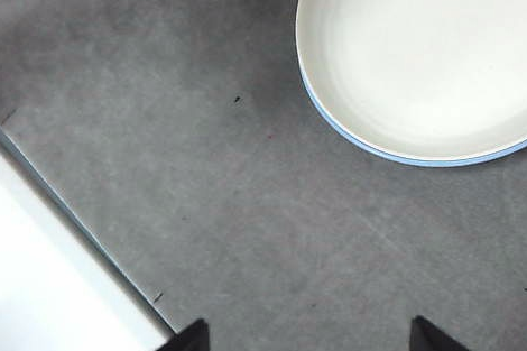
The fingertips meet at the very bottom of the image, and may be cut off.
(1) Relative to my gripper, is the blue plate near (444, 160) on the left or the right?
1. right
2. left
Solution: 1
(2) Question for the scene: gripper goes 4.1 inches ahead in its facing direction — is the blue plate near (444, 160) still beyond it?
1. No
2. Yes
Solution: 2
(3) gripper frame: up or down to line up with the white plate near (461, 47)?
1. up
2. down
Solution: 1
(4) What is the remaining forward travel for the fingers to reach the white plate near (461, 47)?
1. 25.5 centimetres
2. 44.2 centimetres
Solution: 1
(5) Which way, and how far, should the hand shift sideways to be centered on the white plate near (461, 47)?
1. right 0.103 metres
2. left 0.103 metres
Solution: 1
